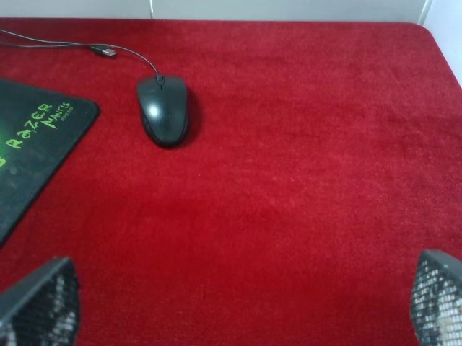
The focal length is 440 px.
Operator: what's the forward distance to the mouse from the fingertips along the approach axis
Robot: Close to 38.4 cm.
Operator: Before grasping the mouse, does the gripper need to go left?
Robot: Yep.
